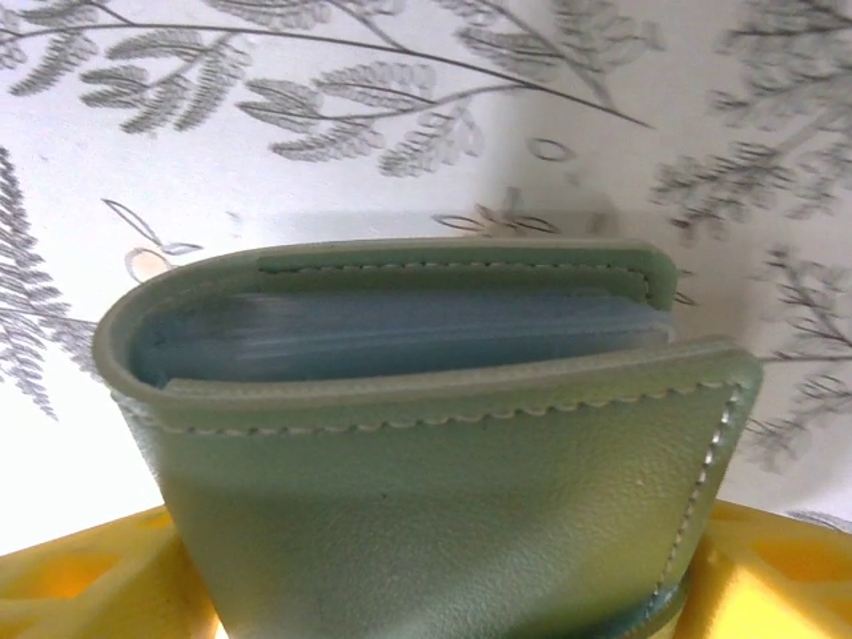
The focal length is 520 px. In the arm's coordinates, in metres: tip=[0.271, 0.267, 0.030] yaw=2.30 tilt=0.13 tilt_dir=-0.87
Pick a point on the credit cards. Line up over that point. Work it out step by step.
Credit cards: at (398, 333)
Going straight down, the gripper lands at: (446, 450)
Gap right in the image: about -0.004 m
Gap up in the image: about 0.041 m
Image right, in the arm's axes = (cos(yaw), sin(yaw)) = (cos(2.30), sin(2.30)) = (-0.666, 0.746)
Image up, in the arm's axes = (-sin(yaw), cos(yaw)) = (-0.746, -0.666)
Move = gap right * image right + gap up * image up = -0.004 * (-0.666, 0.746) + 0.041 * (-0.746, -0.666) = (-0.028, -0.030) m
New position = tip + move = (0.271, 0.267) + (-0.028, -0.030) = (0.243, 0.237) m
Length of the move = sqrt((-0.028)^2 + (-0.030)^2) = 0.041 m
Already lined up (within 0.02 m)? 0.041 >= 0.02, so no
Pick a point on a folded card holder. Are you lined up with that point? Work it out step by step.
Folded card holder: at (439, 467)
Going straight down, the gripper lands at: (446, 450)
Gap right in the image: about 0.004 m
Gap up in the image: about 0.036 m (measured in the arm's xy plane; from this camera angle, the point appears below the landing spot)
Image right, in the arm's axes = (cos(yaw), sin(yaw)) = (cos(2.30), sin(2.30)) = (-0.666, 0.746)
Image up, in the arm's axes = (-sin(yaw), cos(yaw)) = (-0.746, -0.666)
Move = gap right * image right + gap up * image up = 0.004 * (-0.666, 0.746) + 0.036 * (-0.746, -0.666) = (-0.030, -0.021) m
New position = tip + move = (0.271, 0.267) + (-0.030, -0.021) = (0.241, 0.246) m
Length of the move = sqrt((-0.030)^2 + (-0.021)^2) = 0.037 m
Lined up (within 0.02 m)? 0.037 >= 0.02, so no
